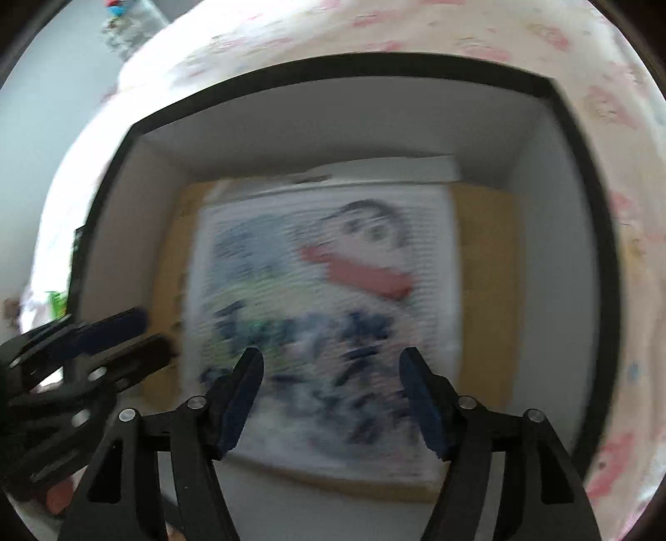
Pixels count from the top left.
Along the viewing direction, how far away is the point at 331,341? Approximately 5in
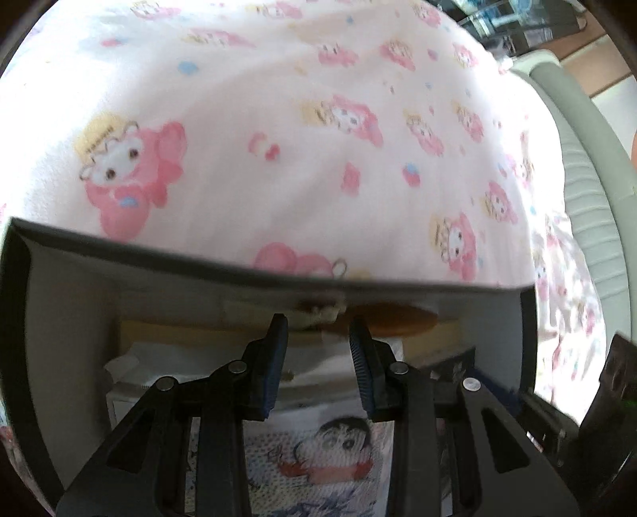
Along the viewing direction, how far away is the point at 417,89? Approximately 13in
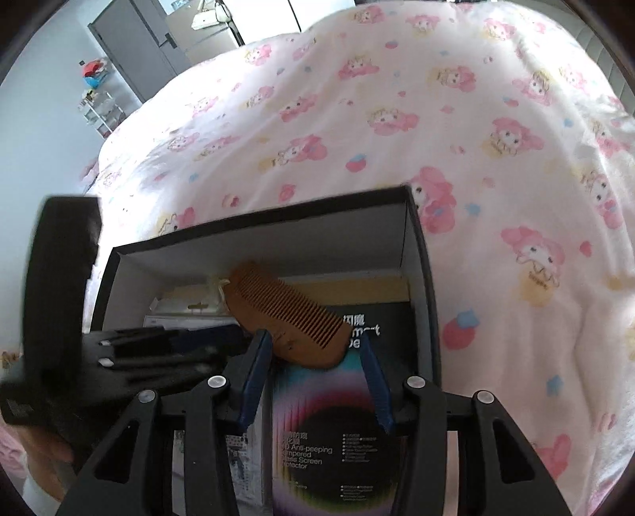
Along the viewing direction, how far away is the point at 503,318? Approximately 6in
